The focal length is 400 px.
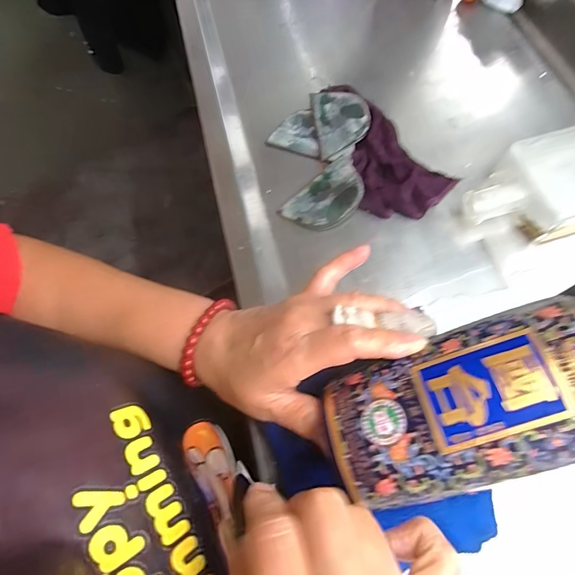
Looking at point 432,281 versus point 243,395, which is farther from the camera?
point 432,281

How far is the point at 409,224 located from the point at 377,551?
0.279m

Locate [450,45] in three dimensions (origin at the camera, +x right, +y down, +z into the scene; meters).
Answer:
(0.246, -0.364, 0.543)

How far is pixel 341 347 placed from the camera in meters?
0.232

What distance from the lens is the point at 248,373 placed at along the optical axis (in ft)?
0.827

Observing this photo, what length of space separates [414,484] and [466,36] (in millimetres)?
595

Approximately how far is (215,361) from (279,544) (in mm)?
122

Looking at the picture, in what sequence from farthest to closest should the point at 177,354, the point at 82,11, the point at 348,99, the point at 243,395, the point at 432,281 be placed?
the point at 82,11 > the point at 348,99 > the point at 432,281 > the point at 177,354 > the point at 243,395

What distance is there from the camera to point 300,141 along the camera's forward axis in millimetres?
425

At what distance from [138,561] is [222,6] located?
2.178 feet

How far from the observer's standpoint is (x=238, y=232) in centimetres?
94.6

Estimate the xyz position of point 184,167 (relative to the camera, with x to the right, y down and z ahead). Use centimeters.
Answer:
(-29.4, -35.3, 114.7)

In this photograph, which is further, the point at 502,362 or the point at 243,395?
the point at 243,395

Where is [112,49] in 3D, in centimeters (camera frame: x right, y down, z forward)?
(-51.9, -71.5, 115.7)

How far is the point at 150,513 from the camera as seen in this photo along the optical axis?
22.2 centimetres

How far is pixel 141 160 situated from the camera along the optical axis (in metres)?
1.167

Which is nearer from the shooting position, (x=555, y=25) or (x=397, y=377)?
(x=397, y=377)

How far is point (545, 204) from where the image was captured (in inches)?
13.24

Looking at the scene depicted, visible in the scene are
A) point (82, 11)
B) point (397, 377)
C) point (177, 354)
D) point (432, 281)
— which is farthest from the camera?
point (82, 11)

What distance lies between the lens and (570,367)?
19.2cm

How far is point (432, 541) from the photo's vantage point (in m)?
0.194

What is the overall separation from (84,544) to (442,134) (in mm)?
646

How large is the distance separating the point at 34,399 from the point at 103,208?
1031 millimetres
